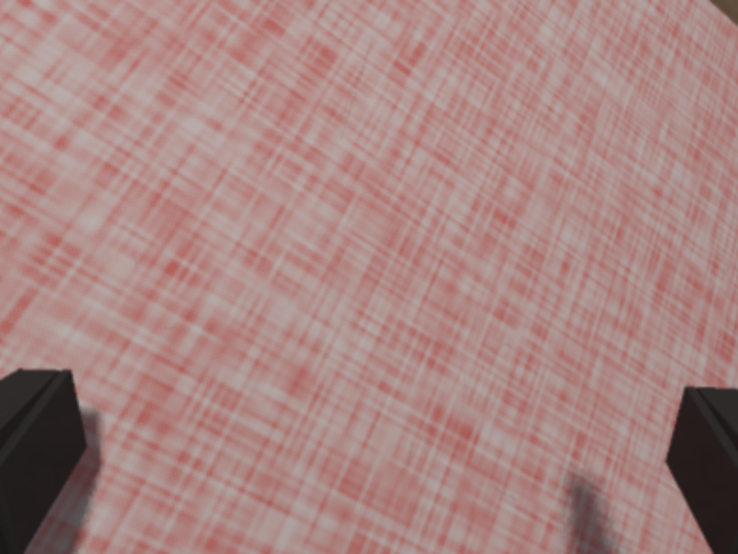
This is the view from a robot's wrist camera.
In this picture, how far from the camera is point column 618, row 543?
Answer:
About 18.6cm.
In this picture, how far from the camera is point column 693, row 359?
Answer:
About 21.1cm.
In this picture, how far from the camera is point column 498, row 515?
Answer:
About 17.2cm.
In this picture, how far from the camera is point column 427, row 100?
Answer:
About 18.8cm.
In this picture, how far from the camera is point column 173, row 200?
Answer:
About 15.4cm.
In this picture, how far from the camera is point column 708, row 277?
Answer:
About 22.1cm.
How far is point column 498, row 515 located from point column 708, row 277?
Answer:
roughly 11.2cm
